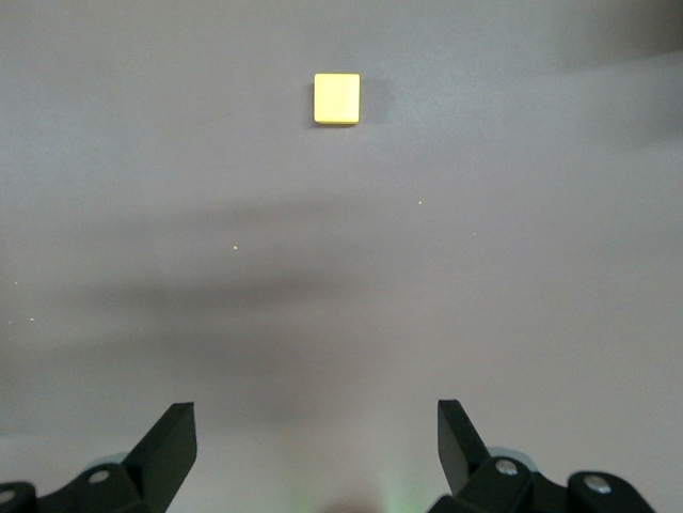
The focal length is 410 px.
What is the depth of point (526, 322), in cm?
56.0
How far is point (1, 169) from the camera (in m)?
0.526
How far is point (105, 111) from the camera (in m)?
0.505
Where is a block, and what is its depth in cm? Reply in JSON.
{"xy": [337, 97], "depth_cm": 45.0}
